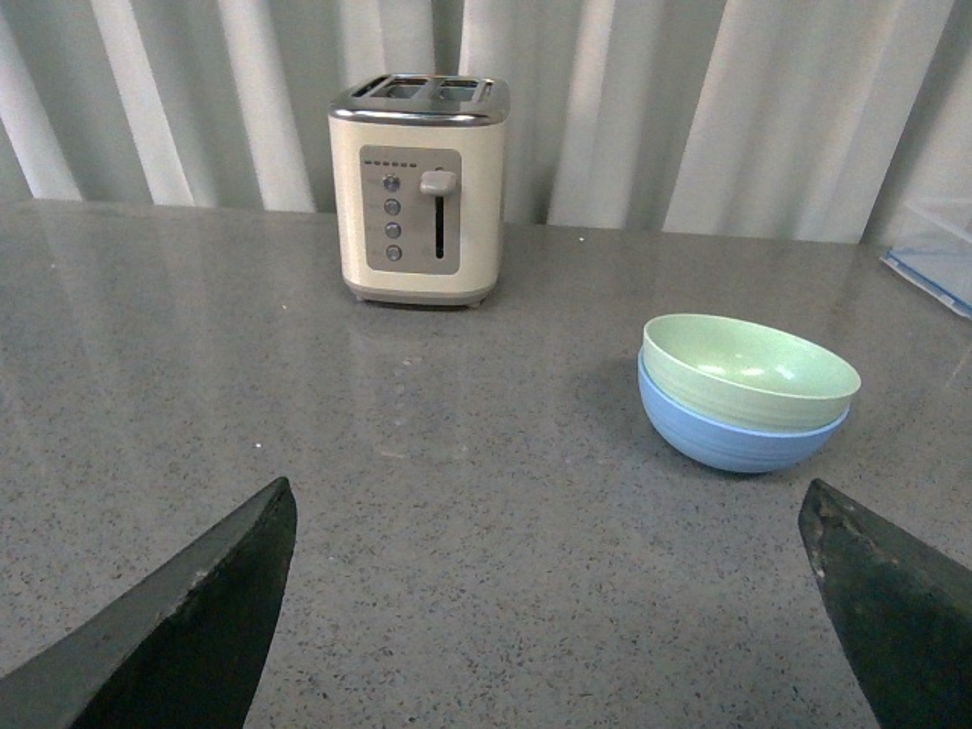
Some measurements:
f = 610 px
How far forward is the blue bowl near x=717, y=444, measured from the fingertips along where the gripper points in mm? -> approx. 216 mm
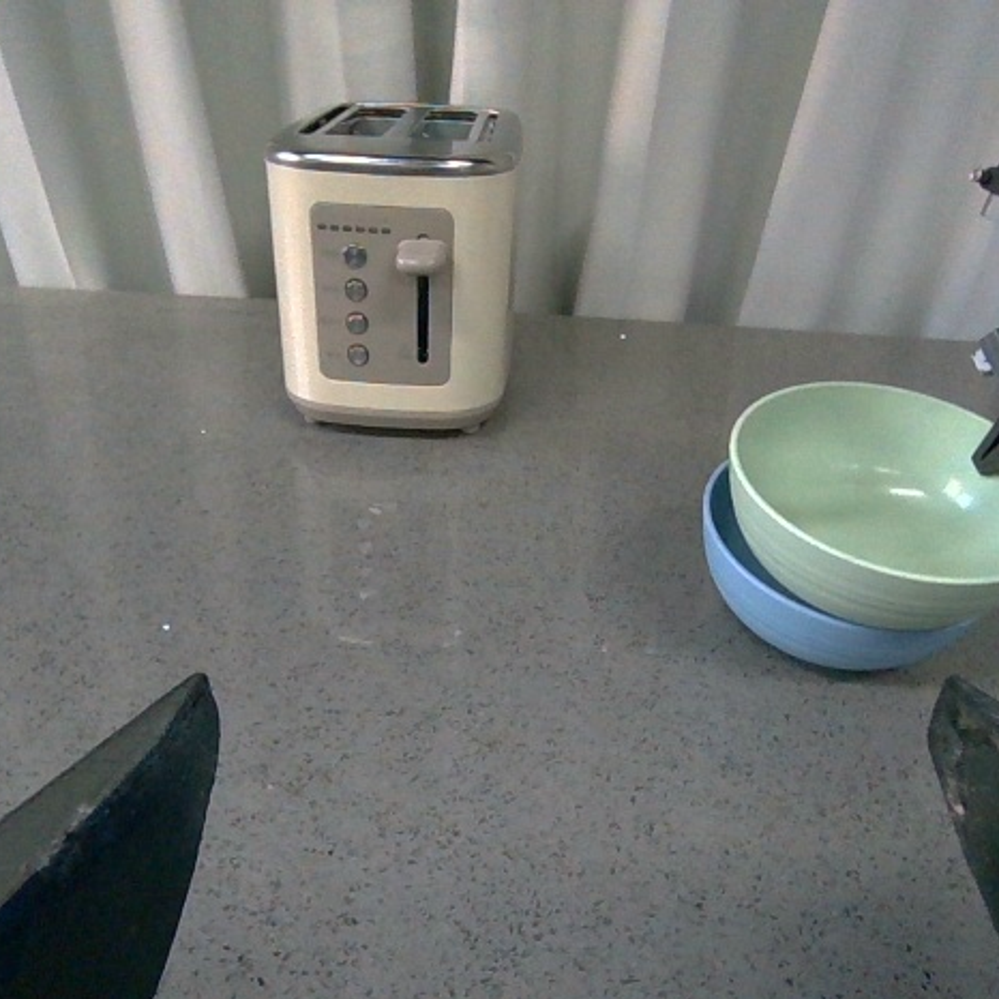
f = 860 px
How far forward is the green bowl near x=865, y=509, measured from the fingertips along where the gripper points in mm? -> approx. 305 mm
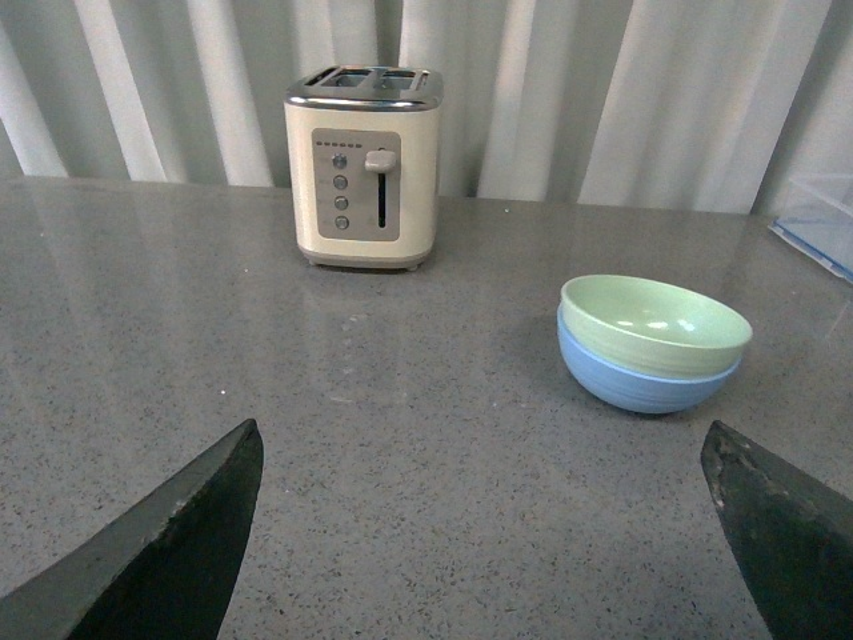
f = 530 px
How far forward is the blue bowl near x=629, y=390, measured from the fingertips along where the gripper points in mm? -> approx. 214 mm
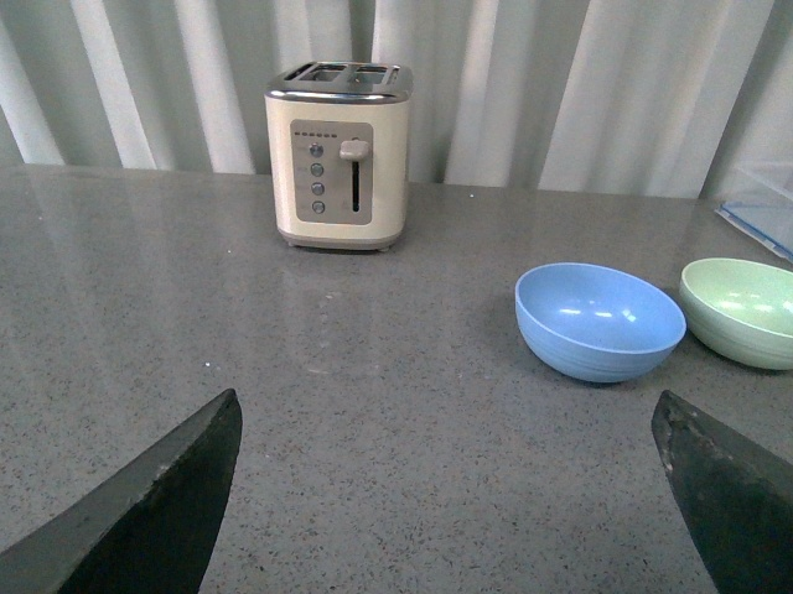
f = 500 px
How far forward is the blue bowl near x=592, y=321, measured from the fingertips along where the gripper points in mm? -> approx. 306 mm
